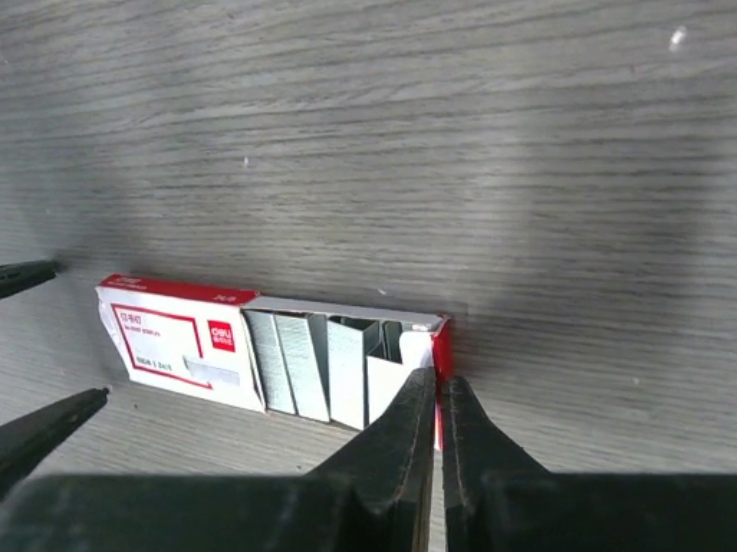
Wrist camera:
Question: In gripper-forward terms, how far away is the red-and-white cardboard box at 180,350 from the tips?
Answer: Ignoring sideways offset, the red-and-white cardboard box at 180,350 is ahead of the fingertips along the gripper's axis by 2.9cm.

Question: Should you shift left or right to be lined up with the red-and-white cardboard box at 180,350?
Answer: With respect to the fingers, the red-and-white cardboard box at 180,350 is located on the left.

